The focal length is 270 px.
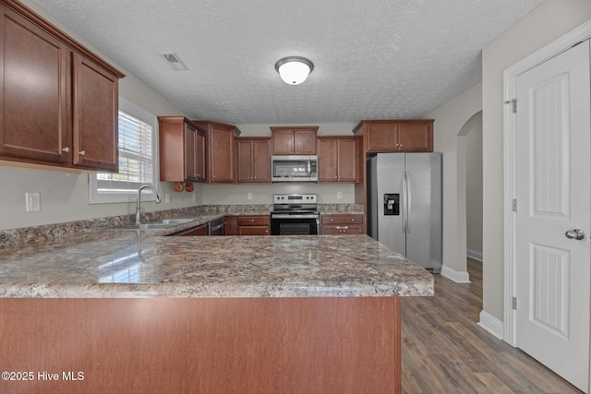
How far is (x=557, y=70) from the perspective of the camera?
65.1 inches

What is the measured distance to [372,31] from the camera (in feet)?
6.63

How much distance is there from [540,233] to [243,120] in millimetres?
3903

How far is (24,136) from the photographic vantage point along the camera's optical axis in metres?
1.25

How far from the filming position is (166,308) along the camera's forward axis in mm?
821

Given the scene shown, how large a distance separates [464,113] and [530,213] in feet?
6.08

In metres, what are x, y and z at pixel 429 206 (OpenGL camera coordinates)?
(1.89, -0.13, -3.77)

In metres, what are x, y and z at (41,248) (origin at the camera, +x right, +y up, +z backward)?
(-1.27, -0.26, -1.33)

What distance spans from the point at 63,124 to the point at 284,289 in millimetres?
1584

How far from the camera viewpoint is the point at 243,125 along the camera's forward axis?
4664 millimetres

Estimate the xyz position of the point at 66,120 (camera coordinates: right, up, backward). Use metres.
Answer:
(-1.27, 0.42, -1.48)

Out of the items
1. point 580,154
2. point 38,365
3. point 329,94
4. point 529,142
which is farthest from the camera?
point 329,94

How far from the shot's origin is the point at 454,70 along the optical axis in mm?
2680

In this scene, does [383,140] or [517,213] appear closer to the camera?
[517,213]

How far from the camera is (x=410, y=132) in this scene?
3979 millimetres

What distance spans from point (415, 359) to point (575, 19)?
235 cm

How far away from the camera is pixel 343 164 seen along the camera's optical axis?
4316 millimetres

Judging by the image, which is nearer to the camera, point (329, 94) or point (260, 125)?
point (329, 94)

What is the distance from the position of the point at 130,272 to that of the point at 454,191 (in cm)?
377

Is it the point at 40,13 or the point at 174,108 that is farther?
the point at 174,108

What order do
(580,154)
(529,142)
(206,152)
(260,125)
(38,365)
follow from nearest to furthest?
(38,365)
(580,154)
(529,142)
(206,152)
(260,125)

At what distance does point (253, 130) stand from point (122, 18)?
2848 mm

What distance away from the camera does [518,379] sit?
5.47ft
